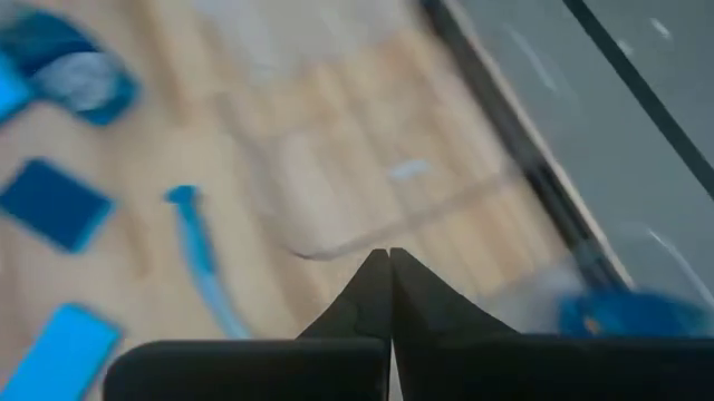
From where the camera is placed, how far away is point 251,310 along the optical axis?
0.346 m

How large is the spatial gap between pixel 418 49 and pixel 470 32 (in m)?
0.058

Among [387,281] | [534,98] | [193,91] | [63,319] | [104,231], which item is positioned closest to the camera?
[387,281]

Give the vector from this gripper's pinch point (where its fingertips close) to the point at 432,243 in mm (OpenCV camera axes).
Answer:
(66, 21, 250)

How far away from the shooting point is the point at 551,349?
3.5cm

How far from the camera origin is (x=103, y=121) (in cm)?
39.1

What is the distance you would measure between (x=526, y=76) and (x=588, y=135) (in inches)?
4.29

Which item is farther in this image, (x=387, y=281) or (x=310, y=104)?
(x=310, y=104)

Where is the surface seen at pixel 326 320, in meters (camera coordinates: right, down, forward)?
(-0.005, 0.021, 0.064)

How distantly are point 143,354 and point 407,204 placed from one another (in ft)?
1.125

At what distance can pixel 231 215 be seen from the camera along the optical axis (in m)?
0.369

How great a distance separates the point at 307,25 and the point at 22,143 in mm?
341

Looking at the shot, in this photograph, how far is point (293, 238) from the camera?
14.28 inches

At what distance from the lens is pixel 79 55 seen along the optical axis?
1.066 ft

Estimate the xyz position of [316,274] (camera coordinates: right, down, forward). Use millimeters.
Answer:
(-37, 69, 354)

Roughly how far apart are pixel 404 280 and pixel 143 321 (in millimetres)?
350

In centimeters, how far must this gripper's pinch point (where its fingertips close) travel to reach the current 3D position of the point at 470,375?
6.0

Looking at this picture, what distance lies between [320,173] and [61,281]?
0.278 m

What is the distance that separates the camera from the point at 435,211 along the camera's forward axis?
14.44 inches

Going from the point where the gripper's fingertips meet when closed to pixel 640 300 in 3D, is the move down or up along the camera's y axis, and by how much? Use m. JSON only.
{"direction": "down", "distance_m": 0.049}

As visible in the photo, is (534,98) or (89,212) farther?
(534,98)

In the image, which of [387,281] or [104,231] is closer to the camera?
[387,281]

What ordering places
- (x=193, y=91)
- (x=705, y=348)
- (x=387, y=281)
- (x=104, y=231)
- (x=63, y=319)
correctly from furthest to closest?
(x=193, y=91) > (x=104, y=231) > (x=63, y=319) > (x=387, y=281) > (x=705, y=348)

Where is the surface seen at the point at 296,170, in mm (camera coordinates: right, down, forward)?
(-61, -35, 380)

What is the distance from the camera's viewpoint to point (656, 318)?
233 mm

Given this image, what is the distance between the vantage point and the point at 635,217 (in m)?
0.419

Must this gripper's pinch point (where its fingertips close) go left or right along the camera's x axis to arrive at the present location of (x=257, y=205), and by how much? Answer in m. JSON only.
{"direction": "left", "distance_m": 0.111}
